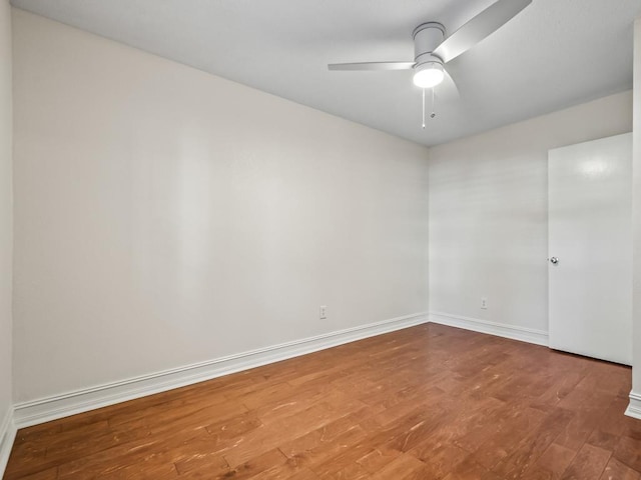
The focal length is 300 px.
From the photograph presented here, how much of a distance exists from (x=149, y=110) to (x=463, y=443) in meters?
2.88

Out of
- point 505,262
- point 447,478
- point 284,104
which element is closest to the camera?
point 447,478

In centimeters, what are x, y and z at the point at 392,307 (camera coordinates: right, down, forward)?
(89, 84, 379)

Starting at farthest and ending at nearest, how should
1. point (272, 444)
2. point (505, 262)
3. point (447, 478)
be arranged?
point (505, 262) → point (272, 444) → point (447, 478)

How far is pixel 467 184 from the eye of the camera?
3.88 m

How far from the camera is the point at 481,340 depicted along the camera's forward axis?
3.36m

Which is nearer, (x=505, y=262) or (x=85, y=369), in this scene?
(x=85, y=369)

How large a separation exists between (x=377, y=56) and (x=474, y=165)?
2255mm

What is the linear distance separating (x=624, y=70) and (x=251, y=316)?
11.8 feet

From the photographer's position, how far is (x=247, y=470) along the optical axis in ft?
4.67

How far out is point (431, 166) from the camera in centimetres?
430

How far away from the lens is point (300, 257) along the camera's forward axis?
2.97 metres

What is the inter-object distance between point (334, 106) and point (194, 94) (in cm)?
132

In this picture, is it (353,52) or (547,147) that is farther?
(547,147)

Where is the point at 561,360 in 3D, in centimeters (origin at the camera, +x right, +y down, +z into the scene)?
(220, 110, 277)

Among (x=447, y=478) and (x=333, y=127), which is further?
(x=333, y=127)

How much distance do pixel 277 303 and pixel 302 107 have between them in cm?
192

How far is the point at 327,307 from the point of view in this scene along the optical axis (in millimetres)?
3162

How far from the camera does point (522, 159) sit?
134 inches

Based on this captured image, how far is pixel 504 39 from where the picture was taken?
6.60ft

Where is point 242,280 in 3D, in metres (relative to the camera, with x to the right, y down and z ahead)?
(-0.67, 0.35, 2.60)

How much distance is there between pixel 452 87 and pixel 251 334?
9.08 feet

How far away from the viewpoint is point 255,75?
8.11 ft
